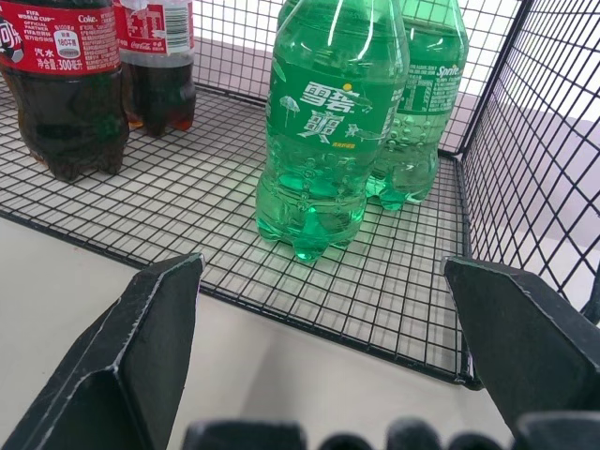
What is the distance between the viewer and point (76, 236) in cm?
19.8

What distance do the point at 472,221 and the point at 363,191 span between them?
123 mm

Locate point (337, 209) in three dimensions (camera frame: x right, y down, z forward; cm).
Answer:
(2.1, -0.8, 18.9)

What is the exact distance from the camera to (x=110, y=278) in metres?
0.179

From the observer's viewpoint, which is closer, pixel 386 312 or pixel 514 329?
pixel 514 329

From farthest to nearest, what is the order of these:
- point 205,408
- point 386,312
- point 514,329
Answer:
point 386,312 → point 205,408 → point 514,329

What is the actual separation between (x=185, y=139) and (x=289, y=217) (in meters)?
0.171

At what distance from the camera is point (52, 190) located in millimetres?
229

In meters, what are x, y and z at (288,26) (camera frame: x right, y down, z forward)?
(-0.003, -0.085, 0.156)

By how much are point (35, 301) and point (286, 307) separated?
11.3 centimetres

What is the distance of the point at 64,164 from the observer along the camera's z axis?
0.227m

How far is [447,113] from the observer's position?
23.7 cm

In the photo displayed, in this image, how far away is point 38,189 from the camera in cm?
22.8

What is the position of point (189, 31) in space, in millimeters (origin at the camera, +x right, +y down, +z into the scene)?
(-81, -150, 282)

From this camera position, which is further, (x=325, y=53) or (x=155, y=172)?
(x=155, y=172)

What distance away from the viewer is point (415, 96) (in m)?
0.221

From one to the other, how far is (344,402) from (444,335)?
66mm

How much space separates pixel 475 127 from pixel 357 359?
270 millimetres

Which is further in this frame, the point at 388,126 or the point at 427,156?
the point at 427,156

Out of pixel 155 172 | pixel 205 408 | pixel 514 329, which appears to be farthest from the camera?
pixel 155 172

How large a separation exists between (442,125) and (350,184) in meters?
0.099

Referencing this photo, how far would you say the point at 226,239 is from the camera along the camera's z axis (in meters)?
0.217

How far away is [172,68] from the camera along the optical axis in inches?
11.09
